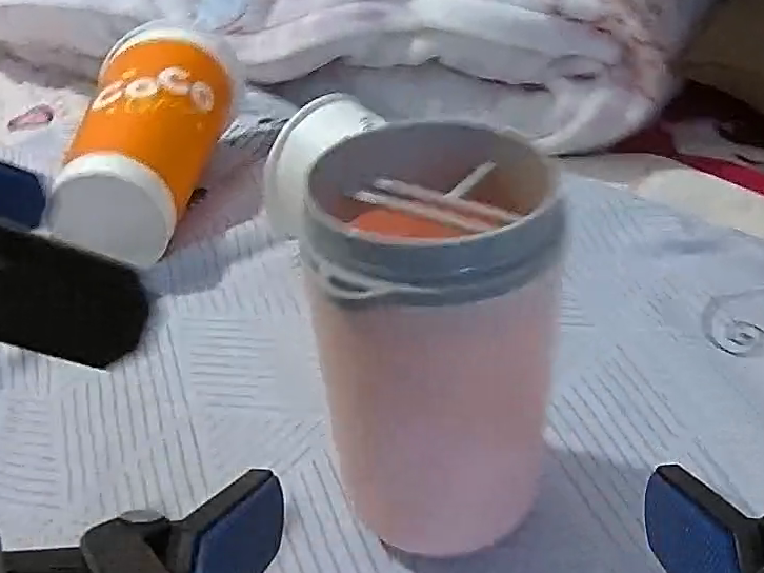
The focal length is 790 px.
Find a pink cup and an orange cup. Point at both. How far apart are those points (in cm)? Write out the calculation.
Pink cup: at (434, 337), depth ≈ 16.3 cm
Orange cup: at (158, 114), depth ≈ 34.1 cm
Difference across the image ≈ 16.7 cm
Depth difference = 34.1 - 16.3 = 17.8 cm
Straight-line distance = √(difference across the image² + depth difference²) = √(16.7² + 17.8²) = 24.4 cm
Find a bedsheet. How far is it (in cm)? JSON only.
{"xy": [714, 161], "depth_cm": 45.7}
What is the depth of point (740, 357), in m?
0.297
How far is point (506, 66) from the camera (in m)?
0.416
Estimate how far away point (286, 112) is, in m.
0.475
